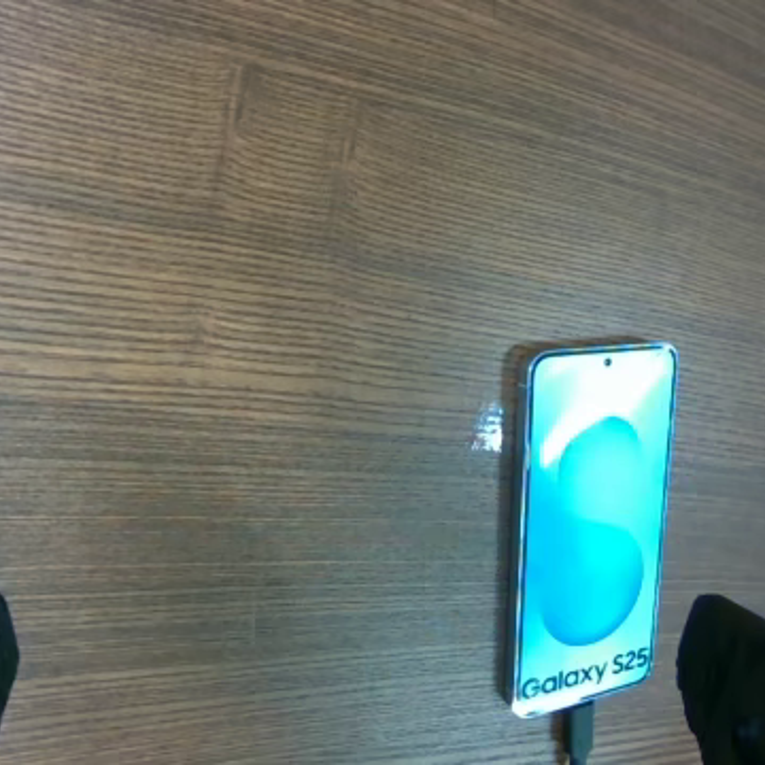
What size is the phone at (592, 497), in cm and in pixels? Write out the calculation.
Real size: about 14.5 cm
Endpoints: (583, 701), (600, 346)
Size in the image = sqrt((600 - 583)^2 + (701 - 346)^2) = 355 px
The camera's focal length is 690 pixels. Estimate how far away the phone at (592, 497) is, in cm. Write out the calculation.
Distance = focal length * real size / size in the image = 690 * 14.5 / 355 = 28.2 cm
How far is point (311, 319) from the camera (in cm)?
21.7
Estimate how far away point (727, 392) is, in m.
0.30
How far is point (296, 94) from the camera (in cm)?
20.4
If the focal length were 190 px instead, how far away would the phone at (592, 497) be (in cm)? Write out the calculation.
Distance = focal length * real size / size in the image = 190 * 14.5 / 355 = 7.8 cm
